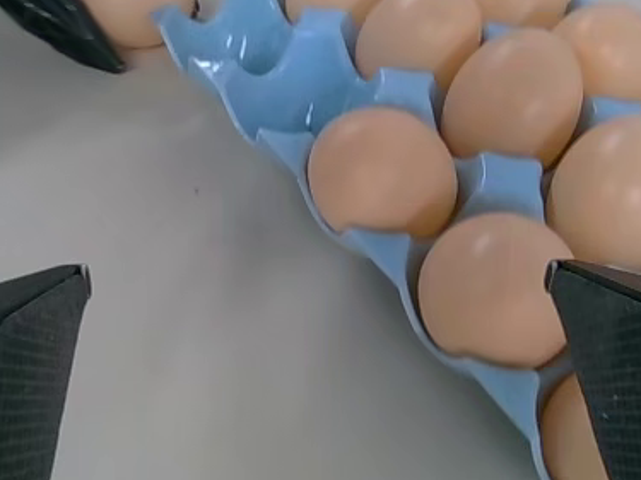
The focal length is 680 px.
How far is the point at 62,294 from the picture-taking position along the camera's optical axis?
9.0cm

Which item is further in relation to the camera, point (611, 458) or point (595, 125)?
point (595, 125)

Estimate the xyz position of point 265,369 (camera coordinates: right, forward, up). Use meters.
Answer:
(-0.015, 0.186, -0.036)

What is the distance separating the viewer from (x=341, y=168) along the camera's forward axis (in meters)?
0.179

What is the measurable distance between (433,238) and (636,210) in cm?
5.1

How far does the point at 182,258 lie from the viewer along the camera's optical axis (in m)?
0.209

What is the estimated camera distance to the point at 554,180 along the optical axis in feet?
0.613

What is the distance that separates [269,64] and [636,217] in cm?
14.3

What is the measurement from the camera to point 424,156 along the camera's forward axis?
0.593 ft

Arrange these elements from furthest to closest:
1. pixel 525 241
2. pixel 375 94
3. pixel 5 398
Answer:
pixel 375 94
pixel 525 241
pixel 5 398

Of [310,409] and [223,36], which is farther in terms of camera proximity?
[223,36]

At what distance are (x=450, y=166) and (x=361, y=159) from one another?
25 millimetres

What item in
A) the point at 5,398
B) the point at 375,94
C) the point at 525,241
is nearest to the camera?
the point at 5,398

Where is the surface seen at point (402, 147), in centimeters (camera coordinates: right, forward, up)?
(2.1, 18.0, 2.4)

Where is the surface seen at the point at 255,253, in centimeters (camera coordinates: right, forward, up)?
(-2.1, 21.2, -0.4)

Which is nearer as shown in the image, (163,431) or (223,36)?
(163,431)

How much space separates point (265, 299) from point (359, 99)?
7.1 centimetres

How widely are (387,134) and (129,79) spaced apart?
126 millimetres

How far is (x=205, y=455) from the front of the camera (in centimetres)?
17.1

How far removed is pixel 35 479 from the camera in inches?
3.10

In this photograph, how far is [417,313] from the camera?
168mm

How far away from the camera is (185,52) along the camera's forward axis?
24.0 centimetres

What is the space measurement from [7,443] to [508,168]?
14.9 centimetres
